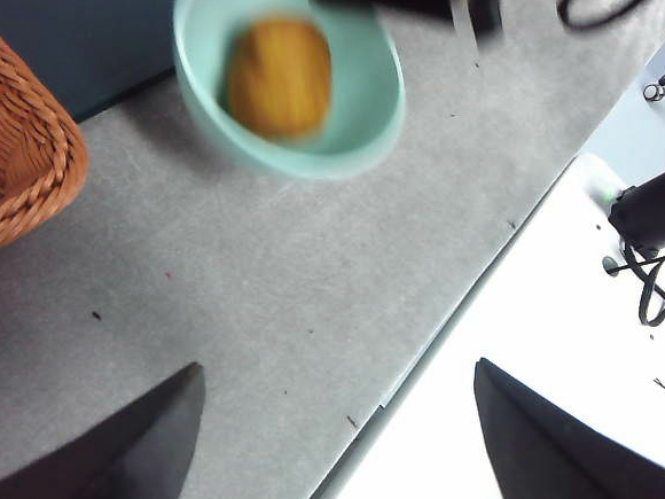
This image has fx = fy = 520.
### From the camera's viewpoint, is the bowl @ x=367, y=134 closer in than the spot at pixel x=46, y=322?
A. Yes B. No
B

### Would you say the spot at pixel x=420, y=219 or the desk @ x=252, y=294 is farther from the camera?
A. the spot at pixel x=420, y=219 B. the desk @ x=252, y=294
A

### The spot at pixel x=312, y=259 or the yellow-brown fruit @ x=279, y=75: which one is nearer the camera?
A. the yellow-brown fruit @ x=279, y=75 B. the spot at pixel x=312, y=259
A

